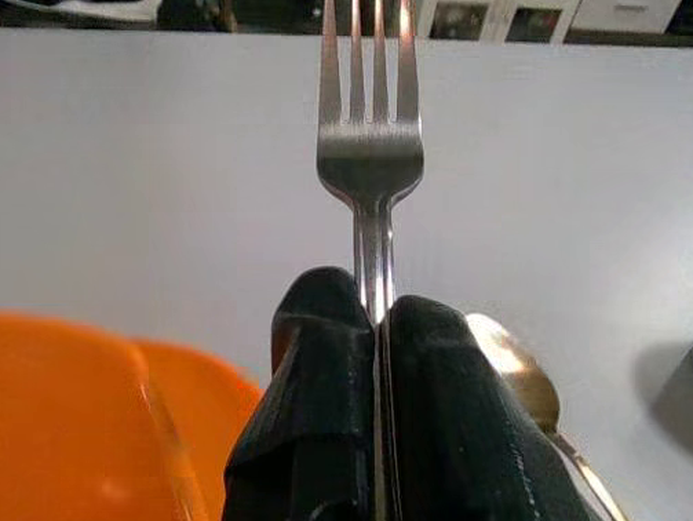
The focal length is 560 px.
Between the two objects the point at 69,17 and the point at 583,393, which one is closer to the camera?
the point at 583,393

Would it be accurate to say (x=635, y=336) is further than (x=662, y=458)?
Yes

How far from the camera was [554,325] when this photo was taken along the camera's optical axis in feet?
1.015

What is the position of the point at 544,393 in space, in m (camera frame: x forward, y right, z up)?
(0.250, 0.088, -0.059)

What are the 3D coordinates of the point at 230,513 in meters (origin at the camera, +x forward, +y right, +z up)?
(0.061, -0.013, -0.028)

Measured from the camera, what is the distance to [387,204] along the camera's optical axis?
0.126 meters

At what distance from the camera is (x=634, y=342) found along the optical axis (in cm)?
31.0

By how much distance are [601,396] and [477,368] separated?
0.785 feet

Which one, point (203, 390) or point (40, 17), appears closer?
point (203, 390)

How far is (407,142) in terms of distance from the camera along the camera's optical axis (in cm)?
13.3

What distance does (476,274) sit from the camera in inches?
13.11

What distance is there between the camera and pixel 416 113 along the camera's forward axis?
13.6 centimetres

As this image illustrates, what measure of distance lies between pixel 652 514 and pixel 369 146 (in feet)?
0.662

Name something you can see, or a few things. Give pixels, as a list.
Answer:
- orange bowl (7, 458)

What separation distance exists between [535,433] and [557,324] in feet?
0.868

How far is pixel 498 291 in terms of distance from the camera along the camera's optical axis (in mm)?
325

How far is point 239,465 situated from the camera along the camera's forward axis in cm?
6.4
